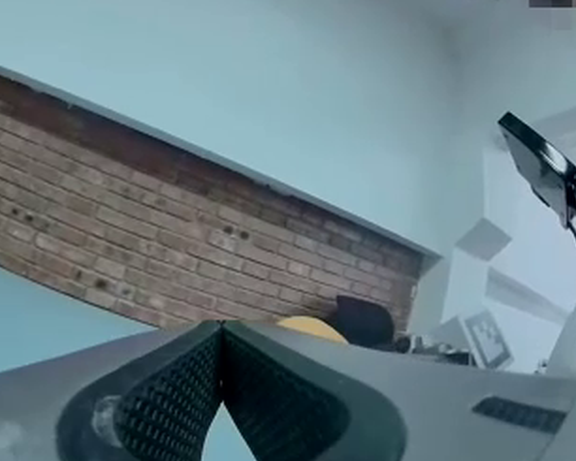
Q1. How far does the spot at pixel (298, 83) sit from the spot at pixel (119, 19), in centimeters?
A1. They're about 80.9 centimeters apart.

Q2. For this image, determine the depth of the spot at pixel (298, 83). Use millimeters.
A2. About 1162 millimeters.

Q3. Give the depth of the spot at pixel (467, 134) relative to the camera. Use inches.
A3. Close to 63.5 inches.

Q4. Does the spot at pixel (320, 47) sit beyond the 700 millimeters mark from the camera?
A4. yes

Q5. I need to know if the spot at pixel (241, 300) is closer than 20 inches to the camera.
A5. no

